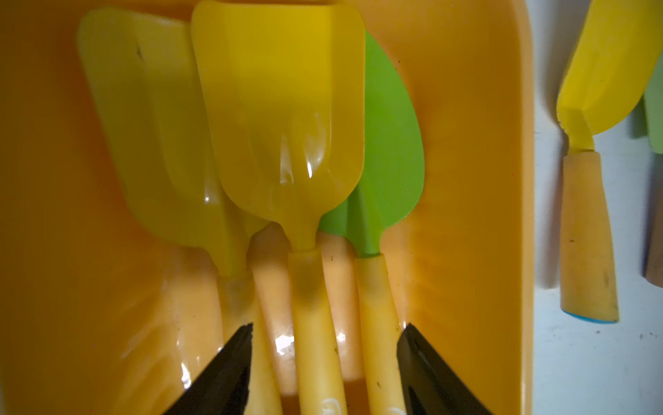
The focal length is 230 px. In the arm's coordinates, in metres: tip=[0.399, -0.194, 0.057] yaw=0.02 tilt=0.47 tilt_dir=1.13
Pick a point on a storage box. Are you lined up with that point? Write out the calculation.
Storage box: pixel (466, 144)
Where the gripper would land: (318, 309)
Gap right in the picture: about 0.062 m
Gap up in the picture: about 0.075 m
Picture right, in the arm's axes = (cos(yaw), sin(yaw)) = (cos(0.02), sin(0.02)) = (1.000, 0.020)
Picture up, in the arm's axes = (-sin(yaw), cos(yaw)) = (-0.020, 1.000)
Move = gap right * picture right + gap up * picture up = 0.062 * (1.000, 0.020) + 0.075 * (-0.020, 1.000) = (0.060, 0.076) m
Goal = tip + move = (0.399, -0.194) + (0.060, 0.076) = (0.459, -0.118) m
Distance to move = sqrt(0.060^2 + 0.076^2) = 0.097 m
Lined up (within 0.02 m)? 0.097 >= 0.02, so no
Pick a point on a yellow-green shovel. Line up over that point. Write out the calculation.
Yellow-green shovel: pixel (150, 126)
Where the gripper would land: (318, 309)
Gap right in the picture: about -0.067 m
Gap up in the picture: about 0.079 m
Picture right, in the arm's axes = (cos(yaw), sin(yaw)) = (cos(0.02), sin(0.02)) = (1.000, 0.020)
Picture up, in the arm's axes = (-sin(yaw), cos(yaw)) = (-0.020, 1.000)
Move = gap right * picture right + gap up * picture up = -0.067 * (1.000, 0.020) + 0.079 * (-0.020, 1.000) = (-0.069, 0.078) m
Goal = tip + move = (0.399, -0.194) + (-0.069, 0.078) = (0.330, -0.116) m
Distance to move = sqrt((-0.069)^2 + 0.078^2) = 0.104 m
Lined up before moving (within 0.02 m)? 0.104 >= 0.02, so no
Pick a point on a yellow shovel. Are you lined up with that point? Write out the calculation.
Yellow shovel: pixel (279, 126)
Where the gripper would land: (318, 309)
Gap right in the picture: about -0.018 m
Gap up in the picture: about 0.081 m
Picture right, in the arm's axes = (cos(yaw), sin(yaw)) = (cos(0.02), sin(0.02)) = (1.000, 0.020)
Picture up, in the arm's axes = (-sin(yaw), cos(yaw)) = (-0.020, 1.000)
Move = gap right * picture right + gap up * picture up = -0.018 * (1.000, 0.020) + 0.081 * (-0.020, 1.000) = (-0.020, 0.081) m
Goal = tip + move = (0.399, -0.194) + (-0.020, 0.081) = (0.379, -0.113) m
Distance to move = sqrt((-0.020)^2 + 0.081^2) = 0.083 m
Lined up (within 0.02 m)? 0.083 >= 0.02, so no
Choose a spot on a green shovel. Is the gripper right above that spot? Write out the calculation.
Green shovel: pixel (390, 151)
Where the gripper would land: (318, 309)
Gap right in the picture: about 0.037 m
Gap up in the picture: about 0.074 m
Picture right, in the arm's axes = (cos(yaw), sin(yaw)) = (cos(0.02), sin(0.02)) = (1.000, 0.020)
Picture up, in the arm's axes = (-sin(yaw), cos(yaw)) = (-0.020, 1.000)
Move = gap right * picture right + gap up * picture up = 0.037 * (1.000, 0.020) + 0.074 * (-0.020, 1.000) = (0.036, 0.075) m
Goal = tip + move = (0.399, -0.194) + (0.036, 0.075) = (0.435, -0.119) m
Distance to move = sqrt(0.036^2 + 0.075^2) = 0.083 m
Lined up (within 0.02 m)? 0.083 >= 0.02, so no
